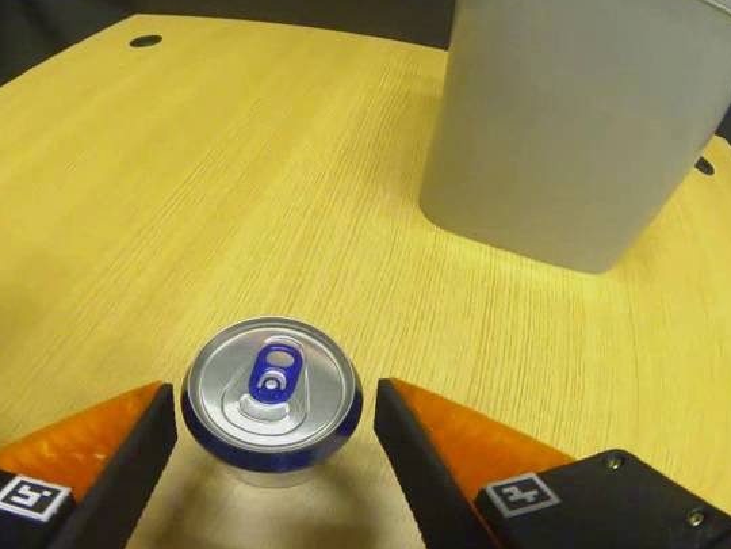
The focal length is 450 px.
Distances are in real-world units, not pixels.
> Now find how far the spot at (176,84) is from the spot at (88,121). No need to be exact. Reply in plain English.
It comes to 12 centimeters.
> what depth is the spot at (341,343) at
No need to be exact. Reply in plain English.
Roughly 26 centimeters from the viewpoint.
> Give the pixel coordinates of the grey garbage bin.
(582,99)
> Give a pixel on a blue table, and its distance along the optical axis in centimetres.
I can't spot any blue table.
